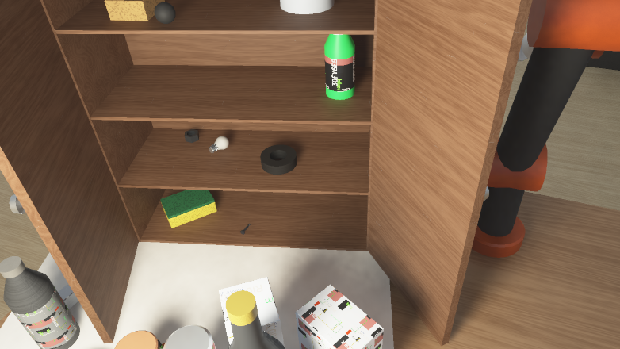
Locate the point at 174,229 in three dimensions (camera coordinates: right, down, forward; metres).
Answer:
(-0.276, 0.112, 0.978)

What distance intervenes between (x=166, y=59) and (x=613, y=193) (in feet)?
5.980

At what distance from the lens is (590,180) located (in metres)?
1.975

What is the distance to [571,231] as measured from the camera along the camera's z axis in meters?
0.928

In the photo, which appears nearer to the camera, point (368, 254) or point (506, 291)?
point (506, 291)

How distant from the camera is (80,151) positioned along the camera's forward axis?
73.6 centimetres

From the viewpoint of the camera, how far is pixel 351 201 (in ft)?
3.327

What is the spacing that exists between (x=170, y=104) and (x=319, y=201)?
1.242ft

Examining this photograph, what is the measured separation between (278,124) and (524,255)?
534 mm

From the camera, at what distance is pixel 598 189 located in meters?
1.928

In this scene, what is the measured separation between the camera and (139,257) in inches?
36.69

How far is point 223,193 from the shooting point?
105.7 cm

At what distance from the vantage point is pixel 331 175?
0.859 m

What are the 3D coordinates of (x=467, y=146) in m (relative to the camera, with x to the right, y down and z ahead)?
(0.176, -0.031, 0.534)

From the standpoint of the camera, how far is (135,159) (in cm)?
92.7

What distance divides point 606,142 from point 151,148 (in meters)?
2.069

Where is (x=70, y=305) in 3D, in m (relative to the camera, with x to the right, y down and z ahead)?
(-0.418, 0.230, 0.846)

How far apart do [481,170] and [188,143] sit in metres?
0.613

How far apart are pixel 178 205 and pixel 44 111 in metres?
0.382
